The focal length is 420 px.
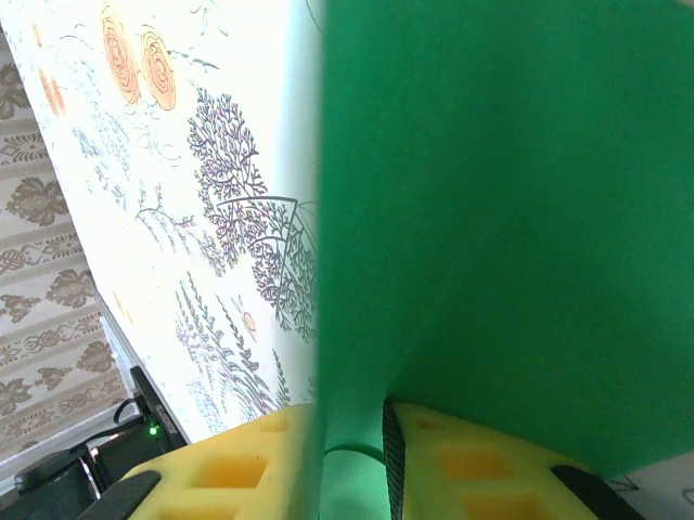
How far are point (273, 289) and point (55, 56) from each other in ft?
0.792

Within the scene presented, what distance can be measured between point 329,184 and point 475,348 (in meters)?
0.042

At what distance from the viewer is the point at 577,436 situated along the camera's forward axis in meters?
0.063

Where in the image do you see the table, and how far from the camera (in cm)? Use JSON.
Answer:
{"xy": [218, 163], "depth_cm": 12.6}

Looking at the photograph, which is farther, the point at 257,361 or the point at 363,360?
the point at 257,361

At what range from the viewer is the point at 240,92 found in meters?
0.103

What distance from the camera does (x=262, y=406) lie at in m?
0.176

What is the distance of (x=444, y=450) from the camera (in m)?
0.069

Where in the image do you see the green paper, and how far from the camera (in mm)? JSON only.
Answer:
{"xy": [499, 217], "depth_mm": 61}

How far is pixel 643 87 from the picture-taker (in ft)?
0.144

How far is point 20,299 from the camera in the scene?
1.936ft

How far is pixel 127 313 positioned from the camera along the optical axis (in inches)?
16.04

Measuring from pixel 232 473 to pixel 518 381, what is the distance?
50mm

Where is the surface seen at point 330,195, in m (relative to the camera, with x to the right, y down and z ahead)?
(-0.004, -0.013, 0.088)

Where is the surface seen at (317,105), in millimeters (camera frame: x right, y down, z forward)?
(-6, -30, 82)

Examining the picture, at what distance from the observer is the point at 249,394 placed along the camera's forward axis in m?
0.185

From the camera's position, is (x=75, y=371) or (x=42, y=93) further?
(x=75, y=371)

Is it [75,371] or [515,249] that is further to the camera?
[75,371]
